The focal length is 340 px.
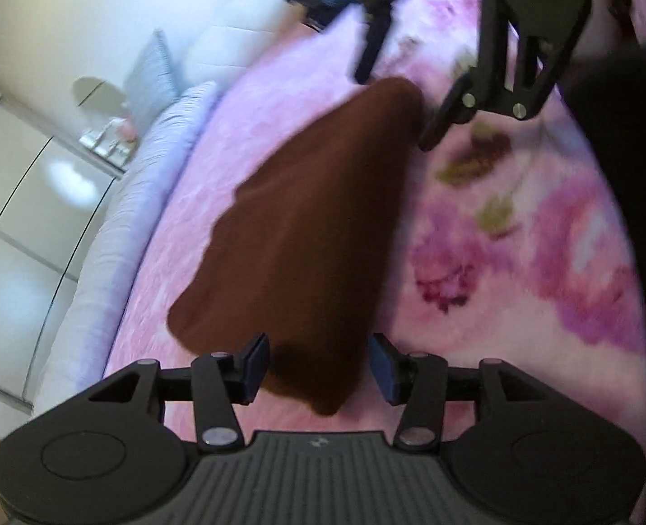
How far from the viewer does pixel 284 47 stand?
2.787 ft

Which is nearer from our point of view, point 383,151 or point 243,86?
point 383,151

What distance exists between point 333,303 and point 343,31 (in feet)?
1.866

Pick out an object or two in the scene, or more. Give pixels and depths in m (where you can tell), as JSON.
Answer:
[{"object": "brown folded garment", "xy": [307, 241]}, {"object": "grey pillow", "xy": [154, 78], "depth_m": 1.107}, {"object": "pink floral bedspread", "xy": [506, 251]}, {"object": "lilac duvet", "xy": [154, 187], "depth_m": 0.897}]

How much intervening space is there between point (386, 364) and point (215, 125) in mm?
1041

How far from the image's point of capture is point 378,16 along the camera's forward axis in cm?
14.8

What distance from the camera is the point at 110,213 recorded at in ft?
3.020

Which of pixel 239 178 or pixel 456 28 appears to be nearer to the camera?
pixel 456 28

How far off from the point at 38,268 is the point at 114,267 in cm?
144.3

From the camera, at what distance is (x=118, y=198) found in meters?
0.947

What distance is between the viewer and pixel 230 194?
1.608ft

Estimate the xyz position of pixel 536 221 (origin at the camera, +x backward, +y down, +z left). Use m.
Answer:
(-0.128, -0.018, -0.096)

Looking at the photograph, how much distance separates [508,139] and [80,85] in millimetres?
2255

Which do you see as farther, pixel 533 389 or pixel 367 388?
pixel 367 388

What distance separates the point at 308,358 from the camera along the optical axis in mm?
139

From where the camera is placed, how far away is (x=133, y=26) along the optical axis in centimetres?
112.2

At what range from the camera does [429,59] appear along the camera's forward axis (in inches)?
10.02

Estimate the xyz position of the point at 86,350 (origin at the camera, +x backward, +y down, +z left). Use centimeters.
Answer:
(-63.1, 21.3, 56.2)
